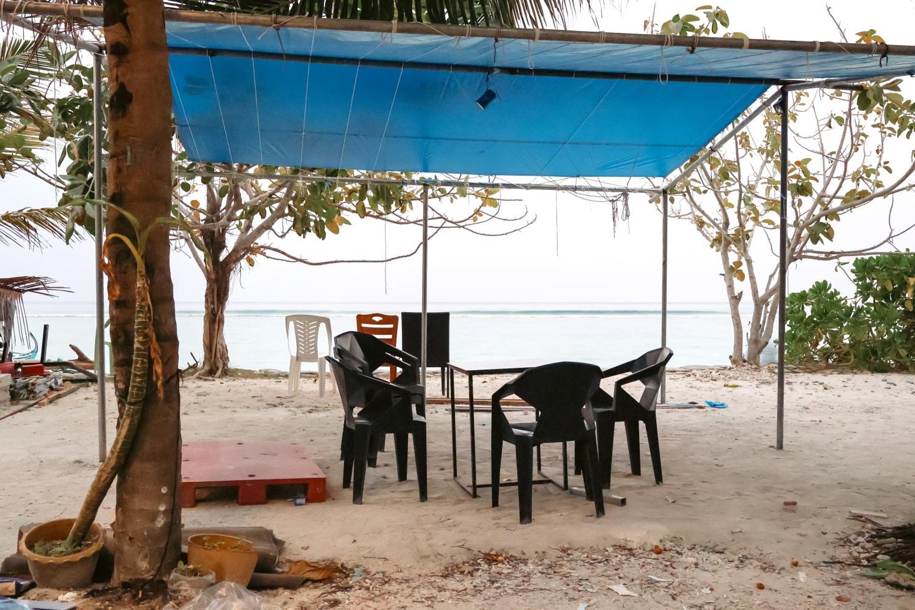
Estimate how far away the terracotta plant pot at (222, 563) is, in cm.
275.4
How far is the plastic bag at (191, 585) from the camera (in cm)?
266.4
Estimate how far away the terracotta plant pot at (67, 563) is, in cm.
275.2
